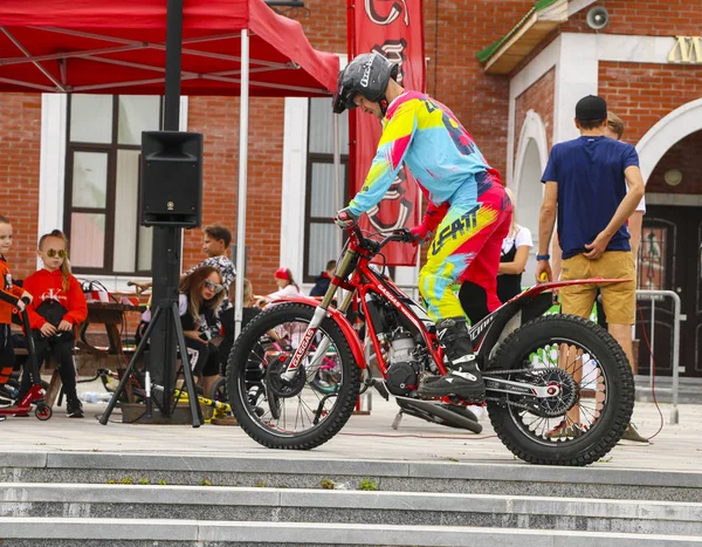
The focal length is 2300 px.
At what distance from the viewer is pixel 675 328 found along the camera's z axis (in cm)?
1847

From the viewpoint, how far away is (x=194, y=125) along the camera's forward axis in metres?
28.7

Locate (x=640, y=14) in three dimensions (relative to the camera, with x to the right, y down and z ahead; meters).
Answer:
(3.09, -2.76, 24.51)

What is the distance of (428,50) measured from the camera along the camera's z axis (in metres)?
29.3

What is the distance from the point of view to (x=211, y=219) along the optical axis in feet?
94.2

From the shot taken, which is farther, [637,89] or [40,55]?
[637,89]

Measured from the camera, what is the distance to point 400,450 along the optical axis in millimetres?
11267

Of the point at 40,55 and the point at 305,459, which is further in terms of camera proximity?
the point at 40,55

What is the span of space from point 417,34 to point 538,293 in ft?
23.3

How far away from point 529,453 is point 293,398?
1.36 meters

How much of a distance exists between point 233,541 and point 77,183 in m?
20.5

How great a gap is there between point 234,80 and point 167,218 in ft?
16.7

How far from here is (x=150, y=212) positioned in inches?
515

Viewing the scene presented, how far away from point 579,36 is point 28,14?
39.2 feet

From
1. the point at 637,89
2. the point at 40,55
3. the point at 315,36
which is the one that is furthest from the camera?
the point at 315,36

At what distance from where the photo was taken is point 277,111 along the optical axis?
2892 centimetres

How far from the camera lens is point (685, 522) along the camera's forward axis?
926 centimetres

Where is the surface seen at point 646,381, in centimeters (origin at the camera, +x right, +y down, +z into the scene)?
(334, 122, 2601)

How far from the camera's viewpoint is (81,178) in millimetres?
28842

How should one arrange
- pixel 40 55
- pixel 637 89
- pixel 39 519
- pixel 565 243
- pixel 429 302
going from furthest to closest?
pixel 637 89 > pixel 40 55 > pixel 565 243 > pixel 429 302 > pixel 39 519

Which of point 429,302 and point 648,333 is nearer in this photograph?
point 429,302

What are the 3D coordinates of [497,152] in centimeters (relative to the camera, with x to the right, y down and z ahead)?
(188, -155, 2949)

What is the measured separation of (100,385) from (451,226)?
1415 centimetres
